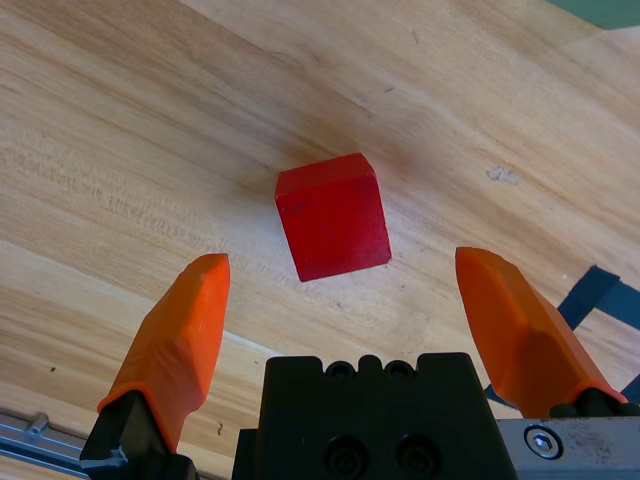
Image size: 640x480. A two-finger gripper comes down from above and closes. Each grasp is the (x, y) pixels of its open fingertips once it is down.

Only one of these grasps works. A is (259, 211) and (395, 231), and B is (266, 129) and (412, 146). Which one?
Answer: A

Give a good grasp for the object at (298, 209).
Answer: [[266, 223], [396, 190]]

